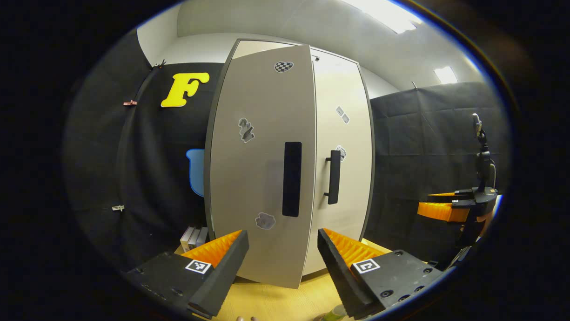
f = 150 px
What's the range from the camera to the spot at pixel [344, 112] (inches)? 14.5
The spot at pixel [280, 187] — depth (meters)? 0.302
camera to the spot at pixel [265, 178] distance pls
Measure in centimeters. 31.2
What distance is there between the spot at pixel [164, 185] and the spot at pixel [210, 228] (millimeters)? 578
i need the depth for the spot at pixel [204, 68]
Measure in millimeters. 738
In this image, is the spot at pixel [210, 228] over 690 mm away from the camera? no
